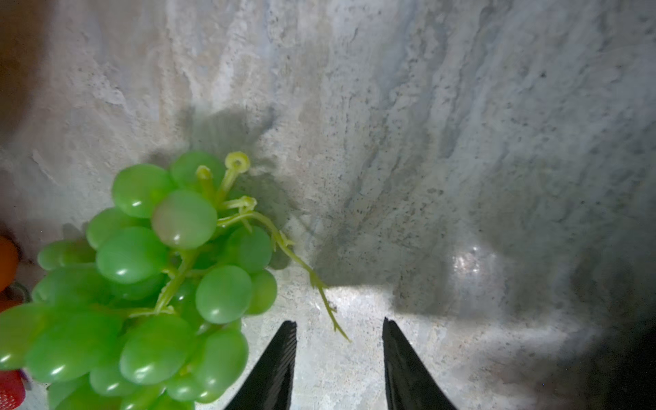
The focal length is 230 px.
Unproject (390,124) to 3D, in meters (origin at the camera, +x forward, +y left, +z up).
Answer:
(0.085, -0.020, 0.027)

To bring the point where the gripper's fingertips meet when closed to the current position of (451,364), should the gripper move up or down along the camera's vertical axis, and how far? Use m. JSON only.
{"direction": "down", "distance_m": 0.018}

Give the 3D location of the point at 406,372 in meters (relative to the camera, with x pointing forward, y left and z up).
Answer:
(0.073, -0.022, -0.050)

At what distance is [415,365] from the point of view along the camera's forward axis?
73 mm

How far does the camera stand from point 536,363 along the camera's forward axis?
0.310 feet

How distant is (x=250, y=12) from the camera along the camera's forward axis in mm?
87

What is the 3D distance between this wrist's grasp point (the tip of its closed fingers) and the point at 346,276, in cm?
2.2

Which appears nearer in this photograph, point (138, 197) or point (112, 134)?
point (138, 197)

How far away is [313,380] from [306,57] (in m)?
0.150

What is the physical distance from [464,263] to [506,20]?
78 millimetres

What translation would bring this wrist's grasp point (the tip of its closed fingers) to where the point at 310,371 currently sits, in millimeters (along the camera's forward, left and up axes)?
(33, 14, -38)

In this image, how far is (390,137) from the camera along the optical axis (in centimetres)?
8.6

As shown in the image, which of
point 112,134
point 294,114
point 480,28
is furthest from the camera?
point 112,134

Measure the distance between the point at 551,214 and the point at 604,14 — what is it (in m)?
0.056

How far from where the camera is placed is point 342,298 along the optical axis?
110 millimetres

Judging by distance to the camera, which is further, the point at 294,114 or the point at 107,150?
the point at 107,150

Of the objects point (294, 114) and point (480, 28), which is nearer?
point (480, 28)

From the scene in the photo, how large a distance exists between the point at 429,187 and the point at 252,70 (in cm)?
8.2

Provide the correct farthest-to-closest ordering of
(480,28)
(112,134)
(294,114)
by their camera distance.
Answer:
(112,134) > (294,114) > (480,28)

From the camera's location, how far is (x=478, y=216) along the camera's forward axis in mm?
86

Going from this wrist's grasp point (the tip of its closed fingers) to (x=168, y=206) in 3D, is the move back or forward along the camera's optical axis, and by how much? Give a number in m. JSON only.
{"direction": "back", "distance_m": 0.020}

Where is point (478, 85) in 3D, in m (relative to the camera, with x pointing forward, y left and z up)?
(0.076, -0.046, 0.036)

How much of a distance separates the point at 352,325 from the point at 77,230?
0.589 feet

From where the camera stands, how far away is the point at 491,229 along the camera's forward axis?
0.086 m

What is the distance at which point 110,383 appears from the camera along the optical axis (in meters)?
0.080

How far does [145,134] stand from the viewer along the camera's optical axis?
4.47 inches

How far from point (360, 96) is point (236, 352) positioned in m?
0.099
